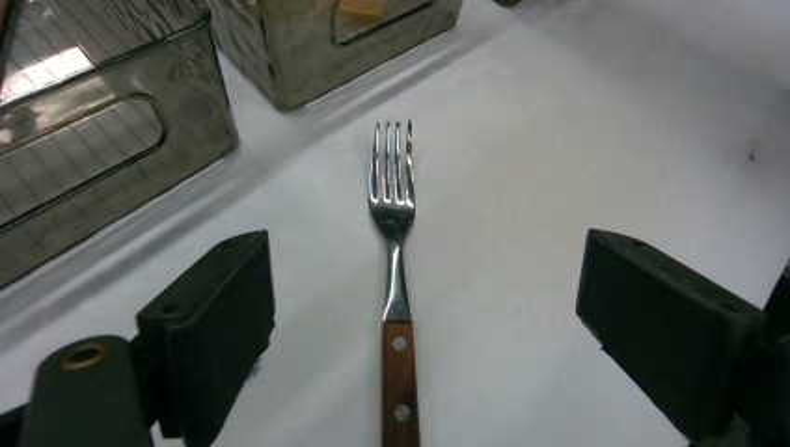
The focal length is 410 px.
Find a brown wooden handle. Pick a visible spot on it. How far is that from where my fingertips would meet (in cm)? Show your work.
Where the fingertips would meet: at (429, 250), depth ≈ 11.4 cm
Brown wooden handle: at (399, 373), depth ≈ 16.6 cm
Forward = object depth − fingertip depth = 16.6 − 11.4 = 5.2 cm
Right of the fingertips ≈ -0.8 cm
Down from the fingertips ≈ 5.4 cm
Distance = √(forward² + right² + down²) = √(5.2² + (-0.8)² + 5.4²) = 7.5 cm
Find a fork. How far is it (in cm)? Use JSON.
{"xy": [390, 181], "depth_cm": 21.9}
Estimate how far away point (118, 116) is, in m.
0.211
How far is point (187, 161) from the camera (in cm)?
19.1
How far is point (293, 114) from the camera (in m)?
0.232
